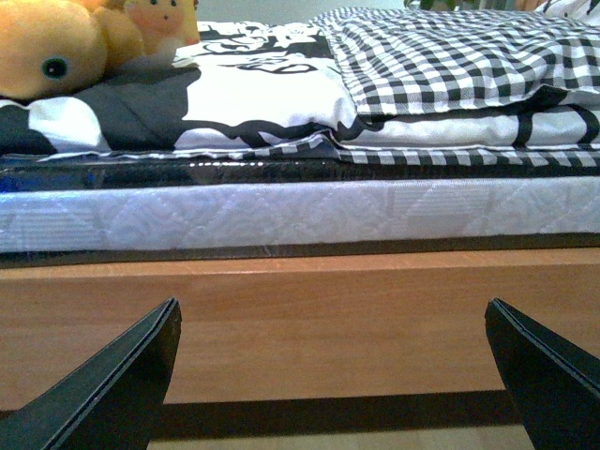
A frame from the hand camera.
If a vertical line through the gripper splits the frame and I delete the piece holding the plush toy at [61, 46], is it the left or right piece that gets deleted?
Left.
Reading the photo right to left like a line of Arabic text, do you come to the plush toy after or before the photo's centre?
After.
